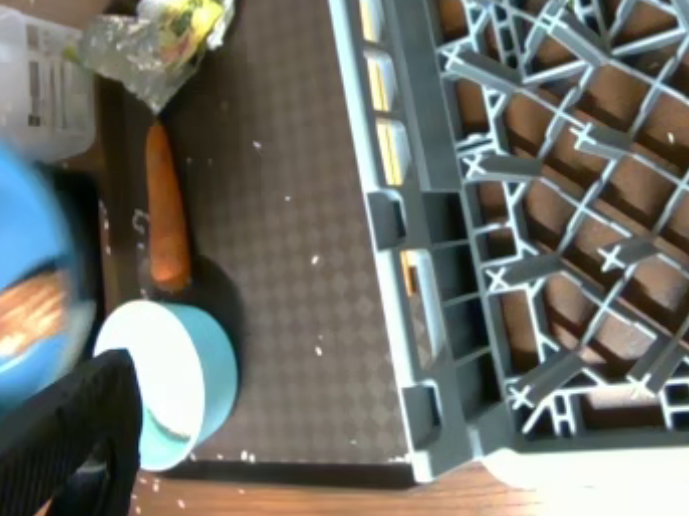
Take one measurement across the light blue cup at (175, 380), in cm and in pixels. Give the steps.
Actual span ~ 10.5 cm
Edge pixels: (144, 302), (200, 440)
Apparent span = sqrt((200 - 144)**2 + (440 - 302)**2) = 149 px
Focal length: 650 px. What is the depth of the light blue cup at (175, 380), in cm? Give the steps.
Distance from the camera = focal length * actual span / apparent span = 650 * 10.5 / 149 = 45.8 cm
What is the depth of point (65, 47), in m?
0.569
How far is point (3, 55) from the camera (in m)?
0.514
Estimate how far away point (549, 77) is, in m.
0.374
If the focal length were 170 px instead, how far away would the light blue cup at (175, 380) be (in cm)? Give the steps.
Distance from the camera = focal length * actual span / apparent span = 170 * 10.5 / 149 = 12.0 cm
